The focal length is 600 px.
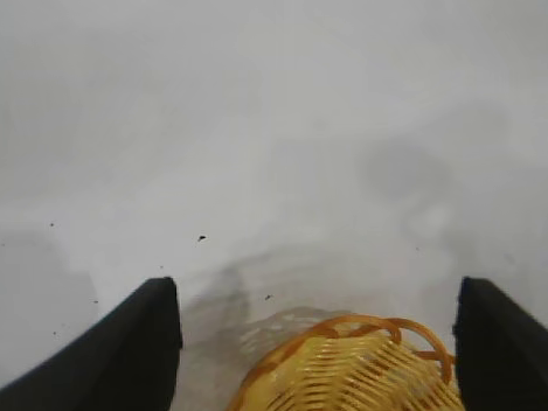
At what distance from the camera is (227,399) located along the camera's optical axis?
0.825ft

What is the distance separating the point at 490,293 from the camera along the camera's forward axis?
10.9 cm

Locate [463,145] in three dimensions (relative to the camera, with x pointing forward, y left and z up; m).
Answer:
(0.317, -0.102, 0.032)

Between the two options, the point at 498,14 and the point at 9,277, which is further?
the point at 498,14

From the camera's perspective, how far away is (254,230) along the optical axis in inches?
10.65

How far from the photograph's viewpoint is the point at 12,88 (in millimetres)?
251

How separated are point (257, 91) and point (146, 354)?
0.198m

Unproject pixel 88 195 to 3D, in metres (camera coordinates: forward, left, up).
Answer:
(0.252, 0.075, 0.004)

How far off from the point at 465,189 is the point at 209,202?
13.6 centimetres

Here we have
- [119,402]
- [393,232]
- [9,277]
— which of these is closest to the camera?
[119,402]

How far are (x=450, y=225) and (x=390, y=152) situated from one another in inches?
1.92

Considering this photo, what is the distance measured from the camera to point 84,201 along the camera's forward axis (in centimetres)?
25.1

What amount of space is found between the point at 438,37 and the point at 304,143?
107 mm

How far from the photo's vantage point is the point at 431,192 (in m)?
0.305

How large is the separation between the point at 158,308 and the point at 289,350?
134 mm

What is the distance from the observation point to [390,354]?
0.240 metres

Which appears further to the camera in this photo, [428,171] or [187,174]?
[428,171]

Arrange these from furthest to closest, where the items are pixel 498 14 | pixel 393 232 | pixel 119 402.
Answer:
1. pixel 498 14
2. pixel 393 232
3. pixel 119 402

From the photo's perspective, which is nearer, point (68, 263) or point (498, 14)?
point (68, 263)

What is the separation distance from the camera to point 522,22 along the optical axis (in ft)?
1.145

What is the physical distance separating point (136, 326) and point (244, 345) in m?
0.163

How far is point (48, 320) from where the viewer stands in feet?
0.781

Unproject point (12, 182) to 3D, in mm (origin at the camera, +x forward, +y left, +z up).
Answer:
(244, 101, 9)
